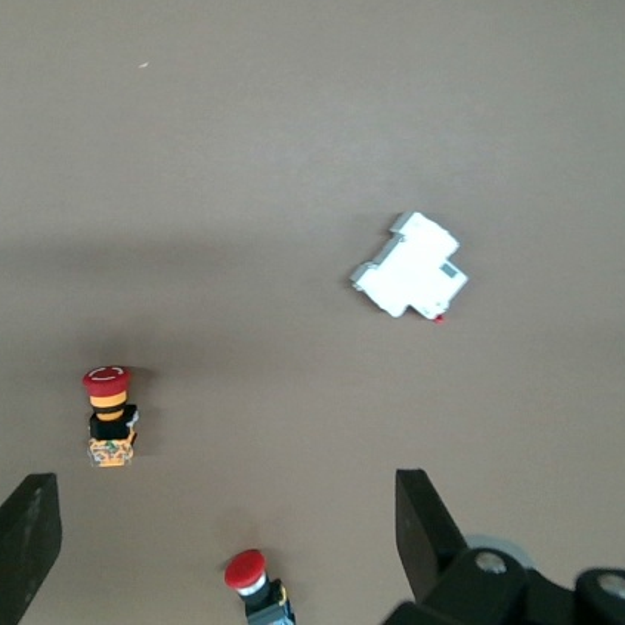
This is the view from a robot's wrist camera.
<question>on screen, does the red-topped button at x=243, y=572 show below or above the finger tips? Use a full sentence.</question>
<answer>In the image, the red-topped button at x=243, y=572 is below the finger tips.</answer>
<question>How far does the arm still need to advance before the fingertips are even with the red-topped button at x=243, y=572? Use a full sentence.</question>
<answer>The red-topped button at x=243, y=572 lies ahead of the gripper tips, along the gripper axis, by 29.9 cm.</answer>
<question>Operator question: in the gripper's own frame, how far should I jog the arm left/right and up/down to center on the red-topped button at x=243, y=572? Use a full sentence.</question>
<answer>The sideways and vertical offset from the gripper's axis to the red-topped button at x=243, y=572 is 0.5 cm to the left and 23.4 cm down.</answer>
